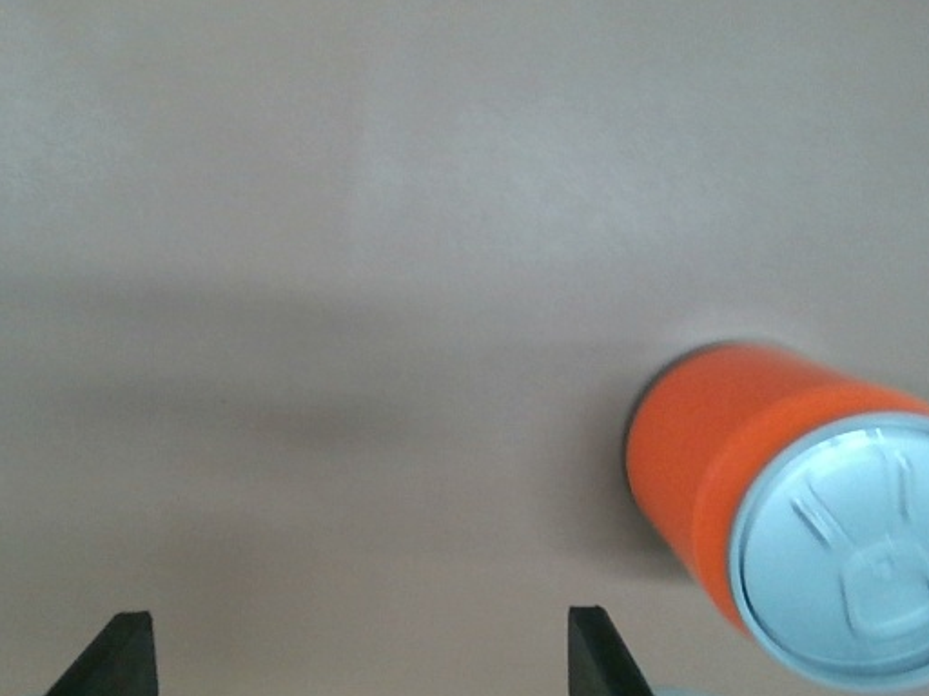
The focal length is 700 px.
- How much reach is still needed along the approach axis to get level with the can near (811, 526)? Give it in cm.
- around 22.2 cm
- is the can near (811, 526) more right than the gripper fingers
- yes
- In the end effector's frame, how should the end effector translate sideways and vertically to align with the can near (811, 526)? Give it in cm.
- right: 24.1 cm; down: 5.9 cm
